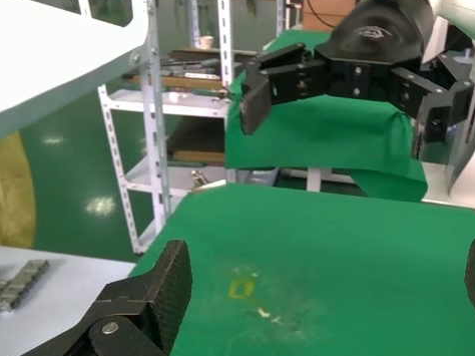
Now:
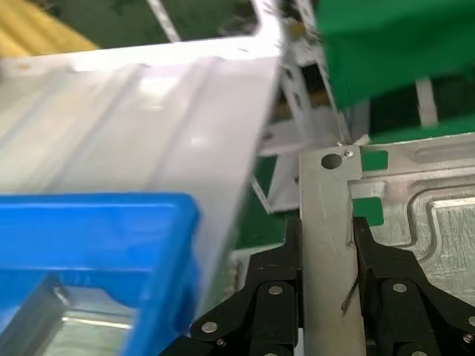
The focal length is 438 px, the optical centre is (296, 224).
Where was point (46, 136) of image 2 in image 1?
out of view
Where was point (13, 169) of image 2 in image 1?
out of view
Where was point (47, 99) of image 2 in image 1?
out of view
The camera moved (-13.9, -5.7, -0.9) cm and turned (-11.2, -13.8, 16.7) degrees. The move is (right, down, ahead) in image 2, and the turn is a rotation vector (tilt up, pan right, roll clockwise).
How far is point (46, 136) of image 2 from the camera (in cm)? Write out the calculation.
Match in image 1: out of view, so can't triangulate
Estimated depth ≈ 49.1 cm
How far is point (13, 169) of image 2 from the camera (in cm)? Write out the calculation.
Match in image 1: out of view, so can't triangulate
Estimated depth ≈ 45.3 cm
